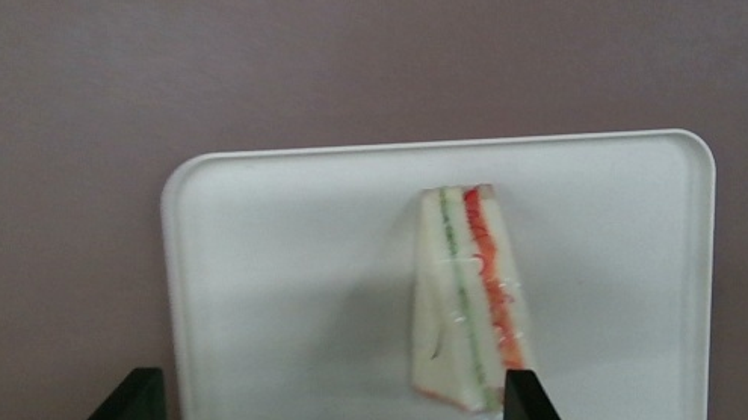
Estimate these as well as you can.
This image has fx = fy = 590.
the sandwich located at (467, 295) ahead of fingertips along the gripper's pointing direction	18.3 cm.
L/R of the cream tray located at (289, 272) w.r.t. gripper	Left.
forward distance from fingertips along the tool axis to the cream tray located at (289, 272)	21.8 cm.
